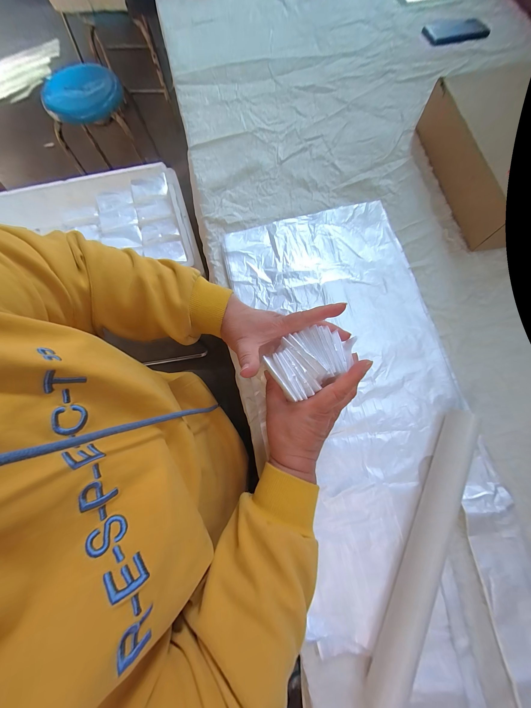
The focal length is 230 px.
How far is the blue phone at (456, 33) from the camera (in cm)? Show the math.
Edge pixels: (422, 35), (488, 27)
True size across the view ≈ 15.8 cm
Size in the image = √((488 - 422)² + (35 - 27)²) = 66 px
Distance from the camera = focal length · true size / size in the image = 230 · 15.8 / 66 = 55.1 cm
